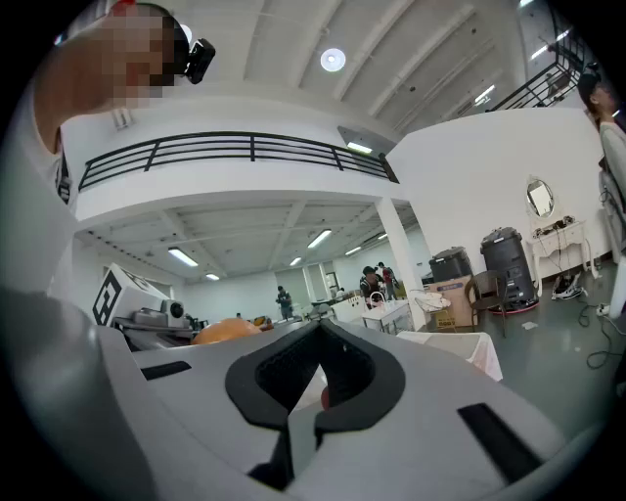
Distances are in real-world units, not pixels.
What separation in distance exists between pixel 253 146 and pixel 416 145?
119.80 inches

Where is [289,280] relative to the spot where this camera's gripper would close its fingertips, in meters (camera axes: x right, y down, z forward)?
(-1.029, 1.073, 5.104)

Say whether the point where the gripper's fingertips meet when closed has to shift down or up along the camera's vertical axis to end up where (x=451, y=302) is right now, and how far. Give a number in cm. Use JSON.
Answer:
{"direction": "down", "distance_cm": 65.1}

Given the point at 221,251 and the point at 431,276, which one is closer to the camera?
the point at 431,276

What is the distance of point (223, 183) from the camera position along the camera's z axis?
130.9 centimetres

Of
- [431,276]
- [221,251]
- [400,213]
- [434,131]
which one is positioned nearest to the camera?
[434,131]

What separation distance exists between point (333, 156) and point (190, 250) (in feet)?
11.550

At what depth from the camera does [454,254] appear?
1.592 metres

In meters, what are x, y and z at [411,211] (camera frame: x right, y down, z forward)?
(2.976, -1.189, 4.188)

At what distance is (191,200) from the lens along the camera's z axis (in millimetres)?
1206

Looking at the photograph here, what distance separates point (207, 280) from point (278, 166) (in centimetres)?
487.3

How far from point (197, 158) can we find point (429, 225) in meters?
3.876

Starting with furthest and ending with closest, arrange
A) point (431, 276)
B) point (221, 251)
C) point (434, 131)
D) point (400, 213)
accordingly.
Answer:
point (400, 213) → point (221, 251) → point (431, 276) → point (434, 131)

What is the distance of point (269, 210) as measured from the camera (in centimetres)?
230.1

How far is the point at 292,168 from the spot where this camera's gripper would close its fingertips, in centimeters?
196.5

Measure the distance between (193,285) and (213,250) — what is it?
8.138ft

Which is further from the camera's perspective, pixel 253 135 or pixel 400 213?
pixel 400 213

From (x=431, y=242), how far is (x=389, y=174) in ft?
5.945

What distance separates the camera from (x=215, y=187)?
4.150 ft

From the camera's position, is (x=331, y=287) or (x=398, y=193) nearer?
(x=398, y=193)

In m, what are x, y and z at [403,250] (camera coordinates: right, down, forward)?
(1.348, 0.014, 2.141)

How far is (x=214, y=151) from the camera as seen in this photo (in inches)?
61.19

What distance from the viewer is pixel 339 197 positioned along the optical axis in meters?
2.035

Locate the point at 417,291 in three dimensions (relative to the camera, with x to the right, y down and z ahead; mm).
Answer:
(1450, 613, 1884)

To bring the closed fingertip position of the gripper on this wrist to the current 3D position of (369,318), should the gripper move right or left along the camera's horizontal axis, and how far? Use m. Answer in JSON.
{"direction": "right", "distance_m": 0.767}

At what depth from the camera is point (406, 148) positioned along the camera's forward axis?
8.296 feet

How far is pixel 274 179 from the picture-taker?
1565mm
